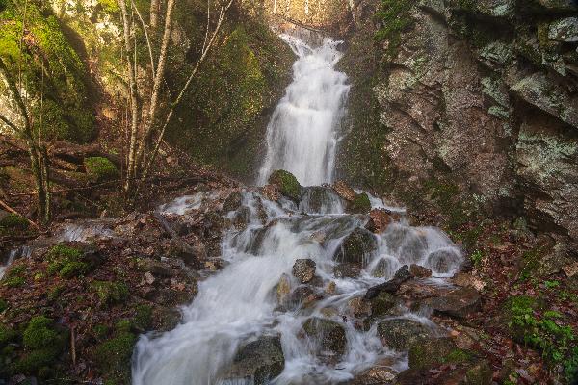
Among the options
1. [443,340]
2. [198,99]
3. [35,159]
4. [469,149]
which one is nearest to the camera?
[443,340]

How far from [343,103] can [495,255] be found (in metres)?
8.64

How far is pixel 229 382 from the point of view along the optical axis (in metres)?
4.69

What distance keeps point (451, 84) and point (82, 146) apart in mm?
10028

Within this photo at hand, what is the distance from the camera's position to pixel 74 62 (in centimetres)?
1132

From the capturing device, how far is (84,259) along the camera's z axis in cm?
585

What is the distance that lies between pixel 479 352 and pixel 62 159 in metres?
10.1

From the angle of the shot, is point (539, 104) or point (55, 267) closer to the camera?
point (55, 267)

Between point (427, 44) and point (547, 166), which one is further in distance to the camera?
point (427, 44)

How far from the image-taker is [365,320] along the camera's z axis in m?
5.68

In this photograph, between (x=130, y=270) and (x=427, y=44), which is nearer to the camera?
(x=130, y=270)

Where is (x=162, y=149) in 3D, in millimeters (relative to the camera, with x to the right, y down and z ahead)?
(-4243, -1436, 11938)

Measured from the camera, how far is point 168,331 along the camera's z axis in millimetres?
5559

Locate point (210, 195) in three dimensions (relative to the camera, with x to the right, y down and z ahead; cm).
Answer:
(-235, 10, 1066)

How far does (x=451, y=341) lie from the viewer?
482 centimetres

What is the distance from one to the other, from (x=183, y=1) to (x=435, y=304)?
1338 cm

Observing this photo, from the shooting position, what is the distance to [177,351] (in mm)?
5203

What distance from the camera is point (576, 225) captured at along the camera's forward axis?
20.3 feet

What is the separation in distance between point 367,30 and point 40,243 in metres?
16.2

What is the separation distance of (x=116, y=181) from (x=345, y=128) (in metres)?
7.94

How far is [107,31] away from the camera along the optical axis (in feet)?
39.9

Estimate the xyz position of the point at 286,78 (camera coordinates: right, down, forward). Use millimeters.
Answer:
(-106, -5032, 15711)

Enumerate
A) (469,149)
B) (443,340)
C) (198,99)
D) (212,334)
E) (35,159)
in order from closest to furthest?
(443,340), (212,334), (35,159), (469,149), (198,99)
